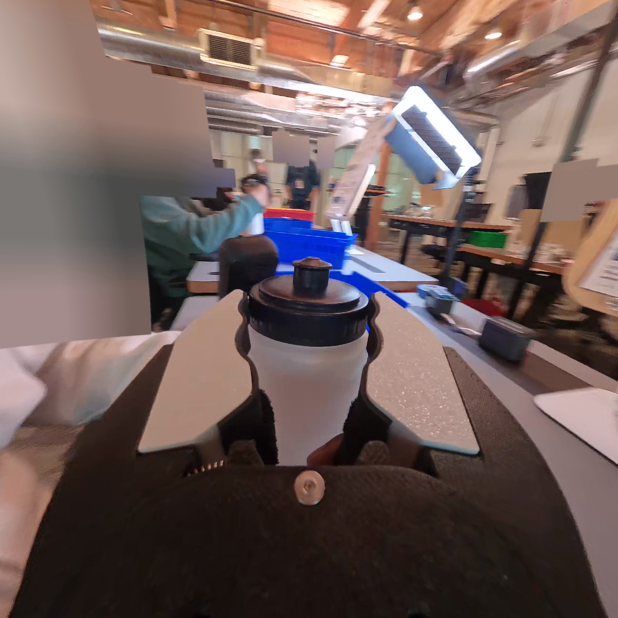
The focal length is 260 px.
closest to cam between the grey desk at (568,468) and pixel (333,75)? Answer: the grey desk at (568,468)
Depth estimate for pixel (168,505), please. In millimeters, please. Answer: around 47 millimeters
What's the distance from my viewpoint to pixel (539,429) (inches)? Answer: around 13.1 inches
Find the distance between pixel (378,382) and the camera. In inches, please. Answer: around 3.0 inches
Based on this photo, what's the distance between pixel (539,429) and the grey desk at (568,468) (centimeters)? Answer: around 5.3 centimeters
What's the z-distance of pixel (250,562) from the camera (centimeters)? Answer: around 4.1 centimeters
